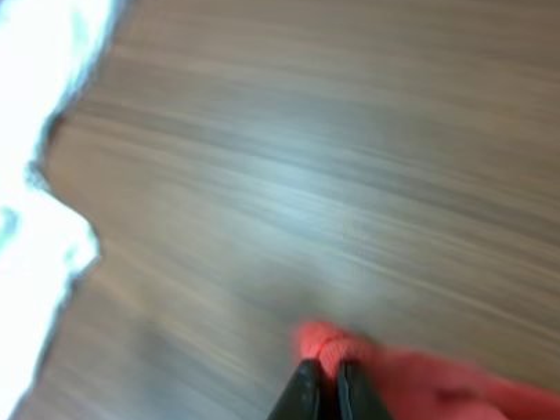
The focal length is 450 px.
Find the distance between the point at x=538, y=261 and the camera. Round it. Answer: 22 cm
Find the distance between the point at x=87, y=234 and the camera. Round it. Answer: 38 cm
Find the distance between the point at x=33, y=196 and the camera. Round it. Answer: 41 cm
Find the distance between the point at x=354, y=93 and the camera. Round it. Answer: 30 cm
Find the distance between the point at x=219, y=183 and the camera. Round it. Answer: 34 cm
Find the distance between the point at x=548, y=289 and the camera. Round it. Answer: 22 cm
